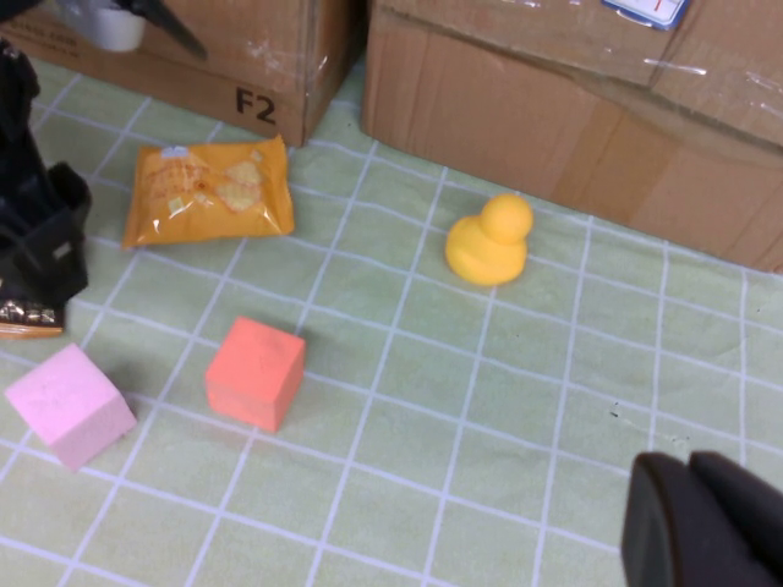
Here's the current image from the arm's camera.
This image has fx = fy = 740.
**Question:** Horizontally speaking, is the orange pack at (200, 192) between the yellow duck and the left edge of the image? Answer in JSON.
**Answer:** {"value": "yes"}

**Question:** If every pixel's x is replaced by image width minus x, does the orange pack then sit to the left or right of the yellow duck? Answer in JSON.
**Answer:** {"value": "right"}

